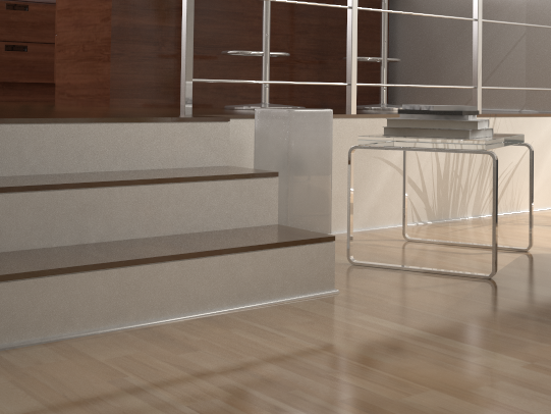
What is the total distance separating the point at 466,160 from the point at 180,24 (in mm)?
1568

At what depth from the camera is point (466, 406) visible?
1588 mm

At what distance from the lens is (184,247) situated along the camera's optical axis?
2.22 metres

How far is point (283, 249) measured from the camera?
2.32 metres

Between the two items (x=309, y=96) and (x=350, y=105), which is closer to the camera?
(x=350, y=105)

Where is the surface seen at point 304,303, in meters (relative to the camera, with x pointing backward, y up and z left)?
(-2.32, -0.24, -0.07)

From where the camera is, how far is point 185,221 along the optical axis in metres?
2.43

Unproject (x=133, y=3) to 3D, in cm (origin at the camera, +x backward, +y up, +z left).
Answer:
(-421, 97, 68)

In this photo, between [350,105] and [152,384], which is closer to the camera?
[152,384]

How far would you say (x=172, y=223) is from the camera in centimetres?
240

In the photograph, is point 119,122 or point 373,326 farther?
point 119,122

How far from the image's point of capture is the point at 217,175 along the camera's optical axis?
97.3 inches

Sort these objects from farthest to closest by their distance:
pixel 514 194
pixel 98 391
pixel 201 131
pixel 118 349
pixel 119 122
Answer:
pixel 514 194 > pixel 201 131 > pixel 119 122 > pixel 118 349 > pixel 98 391

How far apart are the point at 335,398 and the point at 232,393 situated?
0.18 meters

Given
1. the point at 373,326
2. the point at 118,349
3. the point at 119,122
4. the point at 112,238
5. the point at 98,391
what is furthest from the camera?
the point at 119,122

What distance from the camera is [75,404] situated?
62.2 inches

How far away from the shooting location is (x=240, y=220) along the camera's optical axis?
2.54 m

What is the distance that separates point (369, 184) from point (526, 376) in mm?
1819

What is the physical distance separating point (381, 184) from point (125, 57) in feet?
4.76

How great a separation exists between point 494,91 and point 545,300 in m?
2.60

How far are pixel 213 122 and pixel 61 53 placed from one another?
2141mm

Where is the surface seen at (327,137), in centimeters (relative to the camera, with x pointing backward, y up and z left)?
(-294, 23, -17)

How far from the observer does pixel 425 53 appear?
16.9 ft
